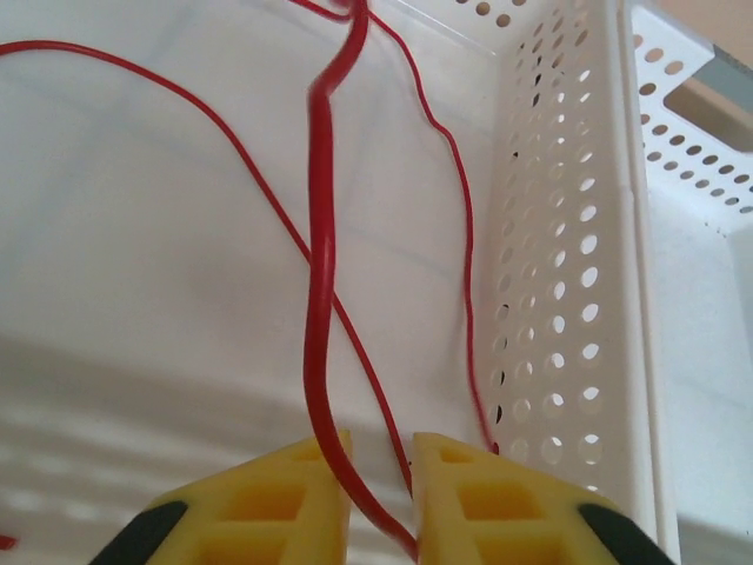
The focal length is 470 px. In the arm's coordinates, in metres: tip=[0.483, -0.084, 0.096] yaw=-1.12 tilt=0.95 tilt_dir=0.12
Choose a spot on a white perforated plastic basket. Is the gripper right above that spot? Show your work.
White perforated plastic basket: at (153, 276)
Going straight down, the gripper lands at: (281, 470)
Gap right in the picture ≈ -0.052 m
Gap up in the picture ≈ 0.064 m
Picture right, in the arm's axes = (cos(yaw), sin(yaw)) = (cos(-1.12), sin(-1.12)) = (0.436, -0.900)
Picture up, in the arm's axes = (-sin(yaw), cos(yaw)) = (0.900, 0.436)
Move = gap right × picture right + gap up × picture up = -0.052 × (0.436, -0.900) + 0.064 × (0.900, 0.436) = (0.035, 0.075) m
Goal = tip + move = (0.483, -0.084) + (0.035, 0.075) = (0.518, -0.009) m
Length of the move = √(0.035² + 0.075²) = 0.083 m
Lined up (within 0.02 m)? 0.083 ≥ 0.02, so no
